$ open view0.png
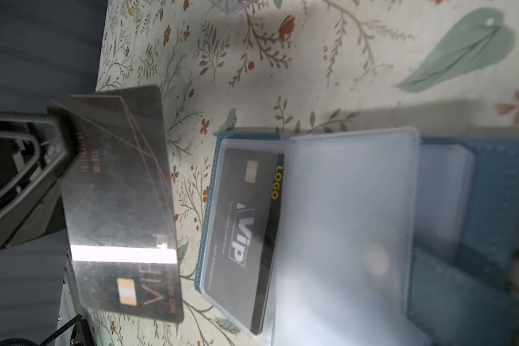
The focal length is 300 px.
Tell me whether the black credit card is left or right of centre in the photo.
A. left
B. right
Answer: A
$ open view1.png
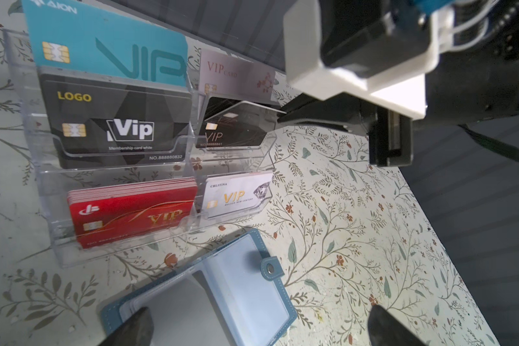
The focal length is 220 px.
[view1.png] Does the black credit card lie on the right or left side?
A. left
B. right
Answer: A
